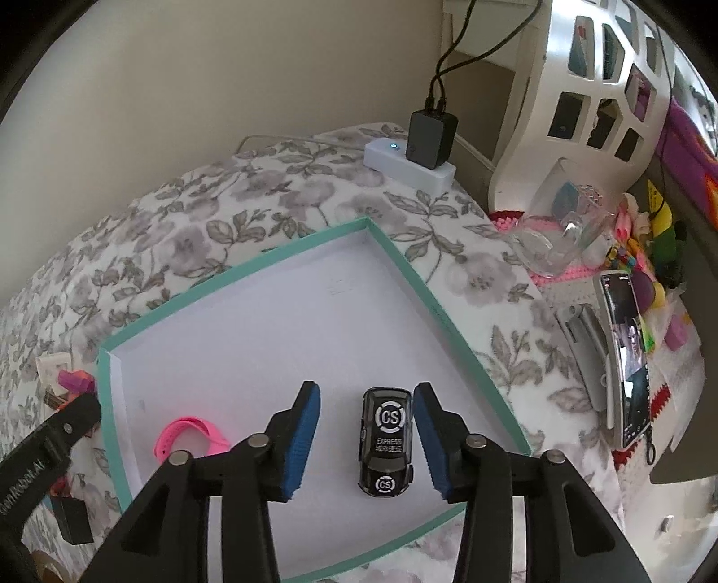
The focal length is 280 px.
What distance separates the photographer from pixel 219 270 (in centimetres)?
24.8

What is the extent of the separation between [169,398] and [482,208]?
1.322ft

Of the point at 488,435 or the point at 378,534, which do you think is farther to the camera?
the point at 488,435

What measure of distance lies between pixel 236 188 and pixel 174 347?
227 mm

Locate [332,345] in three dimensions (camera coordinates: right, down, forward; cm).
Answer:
(-2.3, 2.2, 20.7)

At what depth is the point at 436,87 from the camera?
371 millimetres

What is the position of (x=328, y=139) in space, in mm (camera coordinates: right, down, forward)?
(-57, -282, 373)

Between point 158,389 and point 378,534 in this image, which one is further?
point 158,389

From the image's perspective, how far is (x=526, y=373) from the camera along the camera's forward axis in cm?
19.6

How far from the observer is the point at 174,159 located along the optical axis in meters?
0.343

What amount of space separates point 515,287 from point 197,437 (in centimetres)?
30.7

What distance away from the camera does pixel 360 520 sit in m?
0.146

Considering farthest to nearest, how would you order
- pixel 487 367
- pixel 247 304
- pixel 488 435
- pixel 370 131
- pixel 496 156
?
pixel 370 131, pixel 496 156, pixel 247 304, pixel 487 367, pixel 488 435

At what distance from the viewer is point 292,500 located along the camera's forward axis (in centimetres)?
15.2

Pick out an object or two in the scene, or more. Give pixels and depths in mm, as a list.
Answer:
- teal-rimmed tray (431, 310): 204 mm

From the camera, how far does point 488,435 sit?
6.78 inches

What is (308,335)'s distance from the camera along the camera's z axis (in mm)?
211

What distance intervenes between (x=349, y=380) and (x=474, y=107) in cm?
56.2
